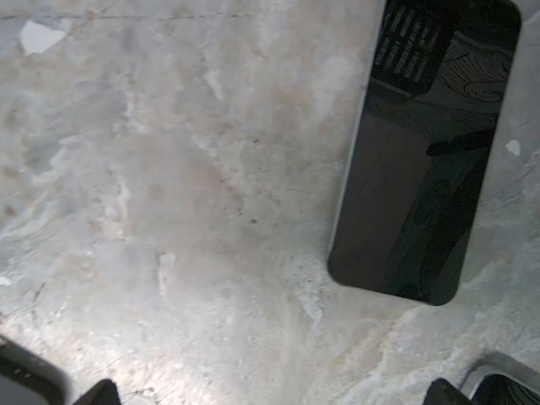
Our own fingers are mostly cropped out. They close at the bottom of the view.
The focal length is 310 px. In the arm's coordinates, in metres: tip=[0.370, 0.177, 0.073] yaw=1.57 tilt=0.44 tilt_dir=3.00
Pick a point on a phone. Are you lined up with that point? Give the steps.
Phone: pixel (431, 140)
Going straight down, the gripper lands at: (256, 320)
Error right in the image ≈ 0.086 m
Error up in the image ≈ 0.086 m
Image right, in the arm's axes = (cos(yaw), sin(yaw)) = (cos(1.57), sin(1.57)) = (0.001, 1.000)
Image up, in the arm's axes = (-sin(yaw), cos(yaw)) = (-1.000, 0.001)
Move = error right × image right + error up × image up = 0.086 × (0.001, 1.000) + 0.086 × (-1.000, 0.001) = (-0.086, 0.086) m
New position = tip + move = (0.370, 0.177) + (-0.086, 0.086) = (0.284, 0.263) m
Length of the move = √((-0.086)² + 0.086²) = 0.122 m
Lined up (within 0.02 m)? 0.122 ≥ 0.02, so no
